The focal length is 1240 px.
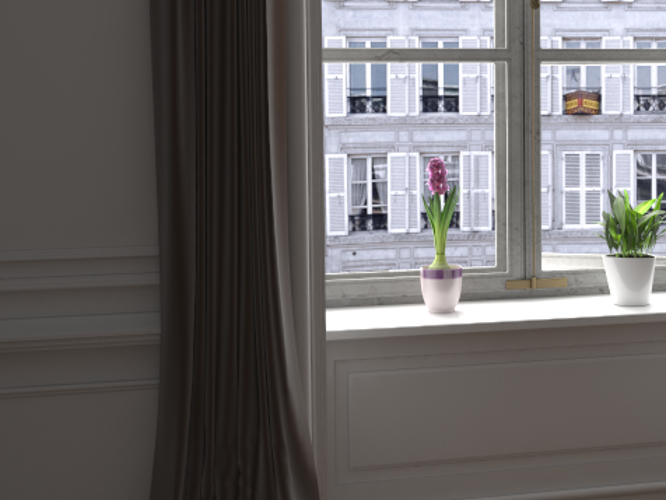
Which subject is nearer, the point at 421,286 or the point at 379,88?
the point at 421,286

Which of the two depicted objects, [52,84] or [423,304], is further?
[423,304]

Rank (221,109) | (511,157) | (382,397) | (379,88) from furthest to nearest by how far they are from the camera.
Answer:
(379,88), (511,157), (382,397), (221,109)

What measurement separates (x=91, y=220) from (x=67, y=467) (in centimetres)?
61

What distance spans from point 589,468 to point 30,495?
163 centimetres

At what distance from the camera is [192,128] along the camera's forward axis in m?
3.06

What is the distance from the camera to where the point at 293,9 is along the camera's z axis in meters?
3.10

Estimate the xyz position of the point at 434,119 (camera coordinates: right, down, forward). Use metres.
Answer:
(0.56, -0.72, 6.83)

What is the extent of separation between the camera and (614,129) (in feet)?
22.5

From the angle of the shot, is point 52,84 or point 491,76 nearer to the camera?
point 52,84

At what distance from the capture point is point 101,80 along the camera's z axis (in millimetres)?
3110

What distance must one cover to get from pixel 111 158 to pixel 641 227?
1.66 metres

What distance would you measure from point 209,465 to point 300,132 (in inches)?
33.4

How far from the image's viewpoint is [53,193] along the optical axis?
10.3 feet

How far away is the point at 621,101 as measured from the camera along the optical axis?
6.84 meters

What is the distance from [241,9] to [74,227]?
26.7 inches

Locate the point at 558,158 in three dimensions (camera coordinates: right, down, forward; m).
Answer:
(1.28, -0.51, 6.90)

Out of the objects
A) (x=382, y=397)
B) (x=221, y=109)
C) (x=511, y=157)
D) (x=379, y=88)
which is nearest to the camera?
(x=221, y=109)

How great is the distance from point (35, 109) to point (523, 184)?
161 centimetres

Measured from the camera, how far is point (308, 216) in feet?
10.4

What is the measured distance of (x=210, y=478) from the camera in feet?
10.3

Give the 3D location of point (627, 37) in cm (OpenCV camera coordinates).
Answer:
(166, -120, 680)

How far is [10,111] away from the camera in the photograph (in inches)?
122
